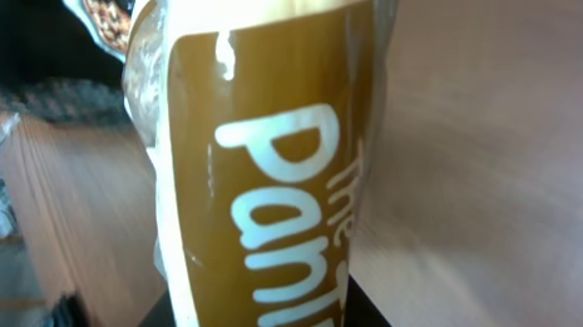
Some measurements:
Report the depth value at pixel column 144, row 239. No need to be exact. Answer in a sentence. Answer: Measured from the camera, pixel column 144, row 239 is 50 centimetres away.
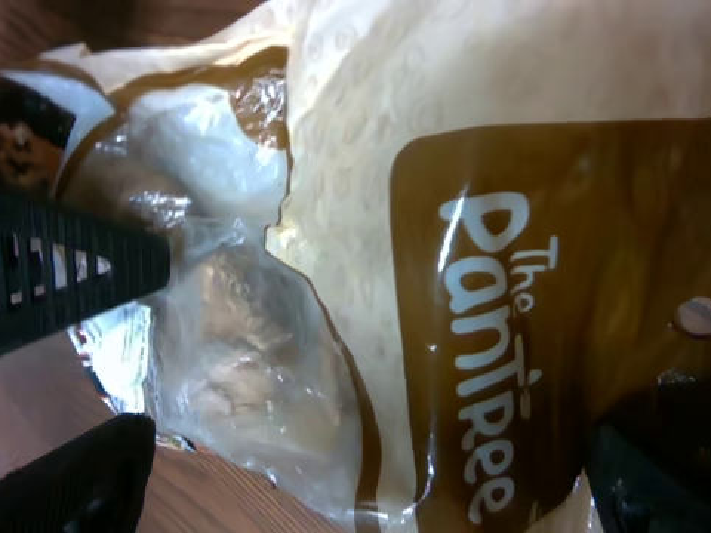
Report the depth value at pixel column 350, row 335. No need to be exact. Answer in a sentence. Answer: Measured from the camera, pixel column 350, row 335 is 9 centimetres away.
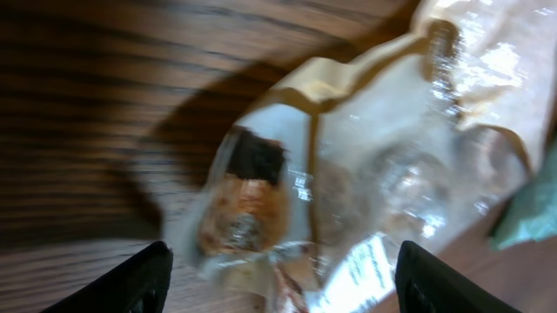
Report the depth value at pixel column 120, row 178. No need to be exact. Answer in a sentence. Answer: Measured from the camera, pixel column 120, row 178 is 9 centimetres away.
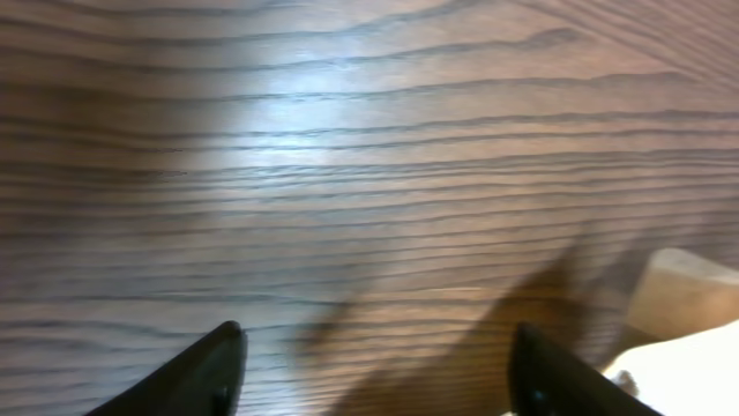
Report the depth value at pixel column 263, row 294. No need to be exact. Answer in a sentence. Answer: Measured from the camera, pixel column 263, row 294 is 13 centimetres away.
